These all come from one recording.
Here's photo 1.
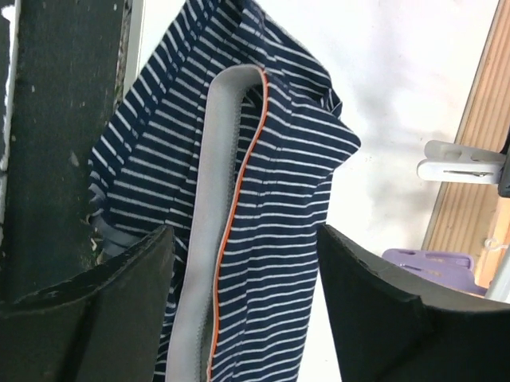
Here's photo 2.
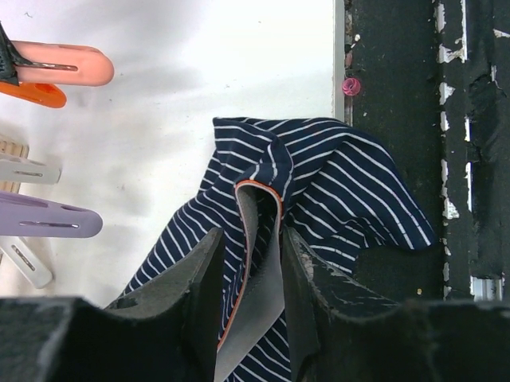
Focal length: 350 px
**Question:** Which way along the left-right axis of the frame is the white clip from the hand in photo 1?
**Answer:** Right

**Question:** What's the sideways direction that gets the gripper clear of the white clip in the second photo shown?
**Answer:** Right

